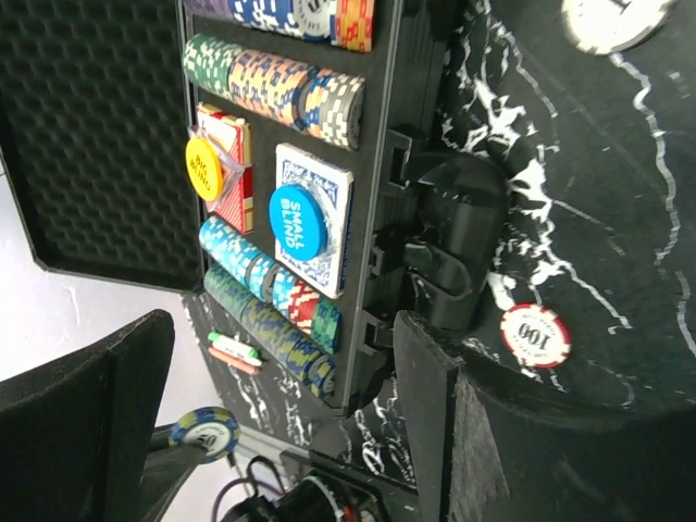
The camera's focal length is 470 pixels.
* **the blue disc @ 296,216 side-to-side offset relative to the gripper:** right by 0.4 centimetres
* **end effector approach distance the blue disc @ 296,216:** 12.9 centimetres
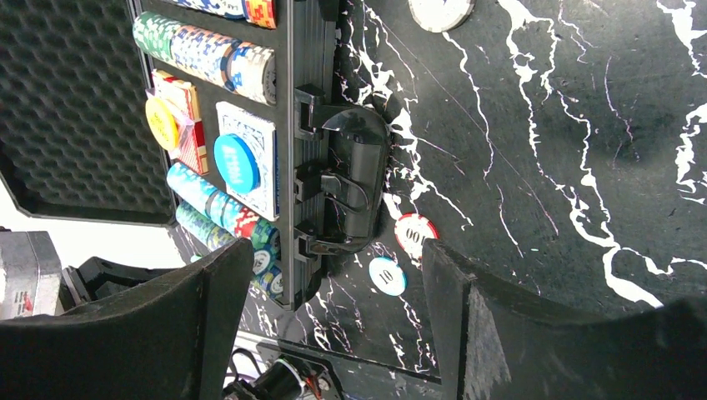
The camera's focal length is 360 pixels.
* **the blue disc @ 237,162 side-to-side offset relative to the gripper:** left by 8.2 centimetres
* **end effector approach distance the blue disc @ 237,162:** 12.6 centimetres
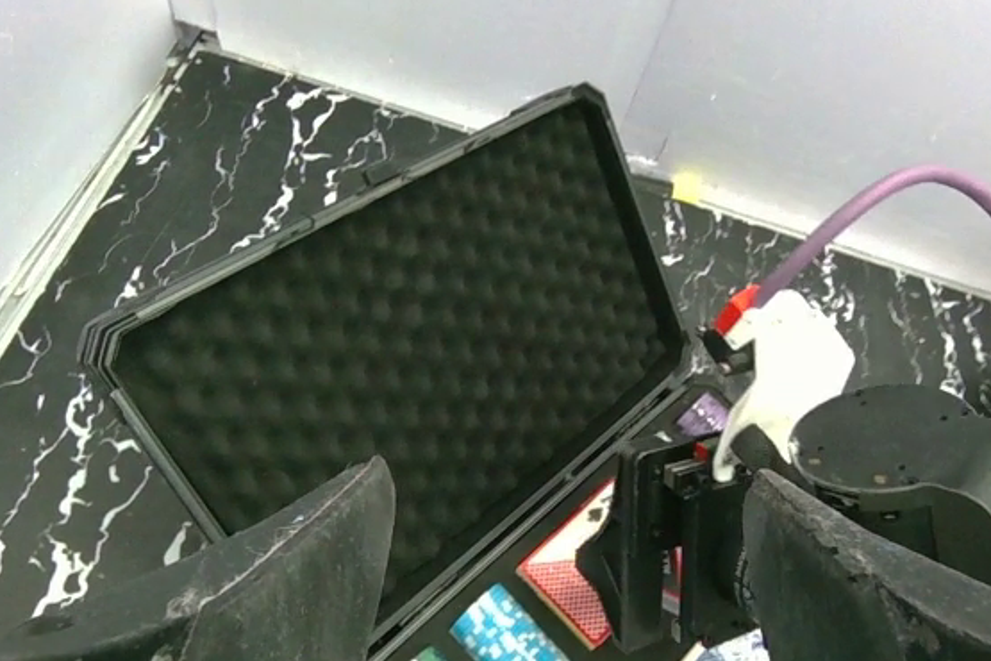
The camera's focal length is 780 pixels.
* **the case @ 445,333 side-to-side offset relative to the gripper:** left by 7.4 centimetres
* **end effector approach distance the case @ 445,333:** 23.5 centimetres
